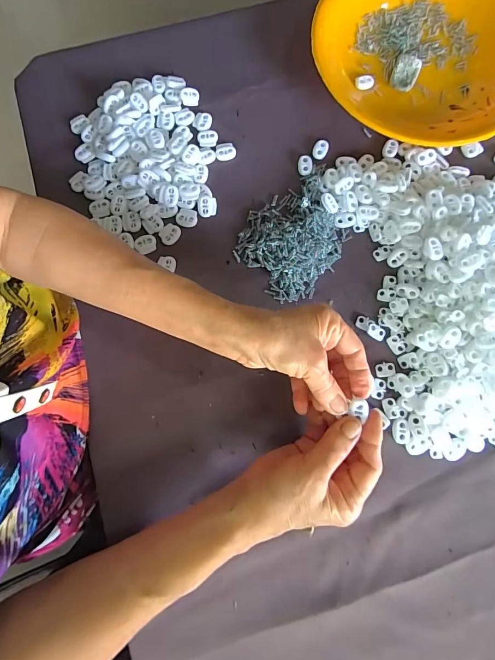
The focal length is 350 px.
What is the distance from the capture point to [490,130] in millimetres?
336

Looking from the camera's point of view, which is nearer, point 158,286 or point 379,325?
point 158,286

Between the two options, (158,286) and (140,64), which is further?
(140,64)

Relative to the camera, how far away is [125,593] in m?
0.29

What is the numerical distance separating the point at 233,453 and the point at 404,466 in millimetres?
158

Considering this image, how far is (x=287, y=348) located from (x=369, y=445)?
10.7 centimetres

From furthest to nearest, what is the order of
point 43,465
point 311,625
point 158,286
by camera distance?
1. point 311,625
2. point 43,465
3. point 158,286

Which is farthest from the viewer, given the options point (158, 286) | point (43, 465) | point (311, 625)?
point (311, 625)

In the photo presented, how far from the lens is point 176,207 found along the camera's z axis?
1.157 feet

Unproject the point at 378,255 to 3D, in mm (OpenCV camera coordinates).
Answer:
(136, -84, 364)

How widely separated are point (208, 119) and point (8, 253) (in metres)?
0.24

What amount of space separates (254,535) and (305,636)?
12.9 cm

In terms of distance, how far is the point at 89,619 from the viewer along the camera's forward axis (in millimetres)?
282

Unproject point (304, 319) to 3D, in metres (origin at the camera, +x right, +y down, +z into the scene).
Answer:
(0.043, -0.012, 0.270)

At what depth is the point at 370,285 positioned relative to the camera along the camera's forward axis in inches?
14.28

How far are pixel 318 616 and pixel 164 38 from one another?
607 millimetres

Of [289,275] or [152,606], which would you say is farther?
[289,275]

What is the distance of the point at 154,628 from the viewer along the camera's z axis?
339mm

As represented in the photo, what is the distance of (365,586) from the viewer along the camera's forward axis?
0.35 metres

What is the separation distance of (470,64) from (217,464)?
51.8 centimetres

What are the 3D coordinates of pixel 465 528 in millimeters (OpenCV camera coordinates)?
(196, 170, 356)

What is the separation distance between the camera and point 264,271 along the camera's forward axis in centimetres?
35.5

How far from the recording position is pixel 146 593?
28.4 centimetres
